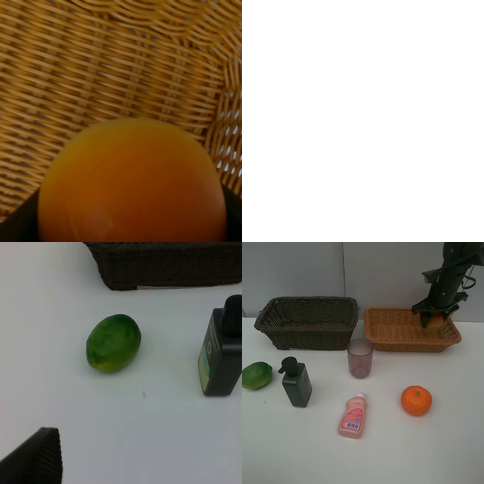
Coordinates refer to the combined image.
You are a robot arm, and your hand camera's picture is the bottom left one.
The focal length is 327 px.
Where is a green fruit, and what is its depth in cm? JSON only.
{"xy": [114, 343], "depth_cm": 39.2}
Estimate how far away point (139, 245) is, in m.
0.431
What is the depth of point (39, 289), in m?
0.524
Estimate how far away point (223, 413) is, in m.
0.418
